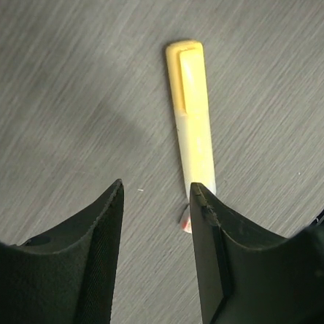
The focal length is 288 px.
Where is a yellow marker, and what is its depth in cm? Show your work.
Pixel: (193, 130)
Edges: (176, 121), (209, 118)
Span in pixels = sqrt((209 - 176)^2 + (121 - 118)^2) = 33 px
Physical span ≈ 2.3 cm
Depth = focal length * physical span / span in pixels = 288 * 2.3 / 33 = 20.1 cm
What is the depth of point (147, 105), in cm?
19.4
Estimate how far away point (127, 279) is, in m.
0.24
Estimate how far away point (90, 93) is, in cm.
18.1
